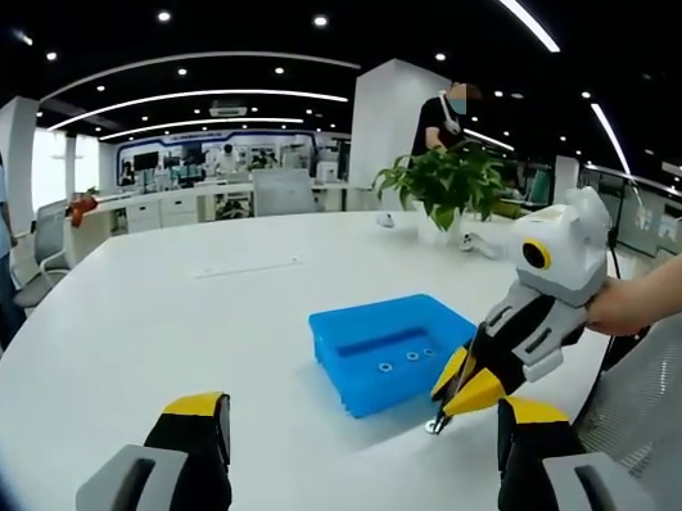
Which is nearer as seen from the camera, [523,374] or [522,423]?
[522,423]

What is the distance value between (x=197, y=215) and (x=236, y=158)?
2.920 metres

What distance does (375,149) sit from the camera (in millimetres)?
3094

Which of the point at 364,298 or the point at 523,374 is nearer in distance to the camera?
the point at 523,374

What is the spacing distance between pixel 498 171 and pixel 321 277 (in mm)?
625

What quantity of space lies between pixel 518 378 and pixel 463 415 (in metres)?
0.095

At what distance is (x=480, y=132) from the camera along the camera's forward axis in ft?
13.972

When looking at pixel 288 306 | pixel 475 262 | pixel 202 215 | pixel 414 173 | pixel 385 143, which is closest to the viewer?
pixel 288 306

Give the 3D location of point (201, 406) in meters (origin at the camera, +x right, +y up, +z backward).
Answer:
(-0.056, -0.057, -0.083)

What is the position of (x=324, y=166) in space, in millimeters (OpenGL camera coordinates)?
(-225, 1133, -3313)

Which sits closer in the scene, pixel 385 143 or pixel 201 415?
pixel 201 415

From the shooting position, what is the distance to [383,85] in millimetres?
2864

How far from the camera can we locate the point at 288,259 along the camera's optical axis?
61.7cm

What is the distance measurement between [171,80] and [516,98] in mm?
5547

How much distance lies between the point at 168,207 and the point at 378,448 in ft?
8.610

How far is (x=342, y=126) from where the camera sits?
4.989m

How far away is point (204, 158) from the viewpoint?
4538 millimetres

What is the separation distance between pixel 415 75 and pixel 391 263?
3.200 metres

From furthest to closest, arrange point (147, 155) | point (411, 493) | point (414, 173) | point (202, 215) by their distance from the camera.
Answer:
point (147, 155)
point (202, 215)
point (414, 173)
point (411, 493)

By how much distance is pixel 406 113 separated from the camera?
9.260ft

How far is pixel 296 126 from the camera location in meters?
4.925

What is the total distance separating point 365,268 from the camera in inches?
22.90

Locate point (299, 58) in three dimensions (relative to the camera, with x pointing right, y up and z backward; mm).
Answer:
(-661, 2822, -3106)
